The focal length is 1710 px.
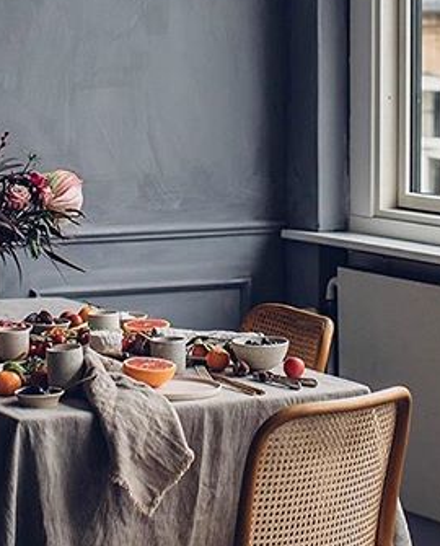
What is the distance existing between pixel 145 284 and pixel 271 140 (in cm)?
61

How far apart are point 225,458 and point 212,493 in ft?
0.24

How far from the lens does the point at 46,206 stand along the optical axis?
158 inches

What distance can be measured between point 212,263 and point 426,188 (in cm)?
69

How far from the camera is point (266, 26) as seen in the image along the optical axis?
5.27 metres

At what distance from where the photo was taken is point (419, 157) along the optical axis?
512 centimetres

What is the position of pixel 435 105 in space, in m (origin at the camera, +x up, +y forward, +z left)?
(0.49, 5.04, -0.64)

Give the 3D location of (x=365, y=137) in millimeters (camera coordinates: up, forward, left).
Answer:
(409, 5177, -441)

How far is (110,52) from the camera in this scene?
5.07 m

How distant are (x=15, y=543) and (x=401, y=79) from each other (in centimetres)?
239

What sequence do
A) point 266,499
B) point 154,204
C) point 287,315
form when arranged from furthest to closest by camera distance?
1. point 154,204
2. point 287,315
3. point 266,499

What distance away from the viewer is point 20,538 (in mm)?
3237

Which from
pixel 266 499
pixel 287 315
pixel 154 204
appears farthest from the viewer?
pixel 154 204

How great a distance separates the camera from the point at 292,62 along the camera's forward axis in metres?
5.29

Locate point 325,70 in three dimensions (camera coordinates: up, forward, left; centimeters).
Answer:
(61, 519, -32)

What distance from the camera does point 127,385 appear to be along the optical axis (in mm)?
3448

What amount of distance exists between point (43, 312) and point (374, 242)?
1.22 meters

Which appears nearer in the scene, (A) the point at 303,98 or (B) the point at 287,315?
(B) the point at 287,315

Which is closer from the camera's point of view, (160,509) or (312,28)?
(160,509)

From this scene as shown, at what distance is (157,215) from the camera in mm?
5185

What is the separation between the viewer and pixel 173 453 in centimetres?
333

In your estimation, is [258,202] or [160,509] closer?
[160,509]

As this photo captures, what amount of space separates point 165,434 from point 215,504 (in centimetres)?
23
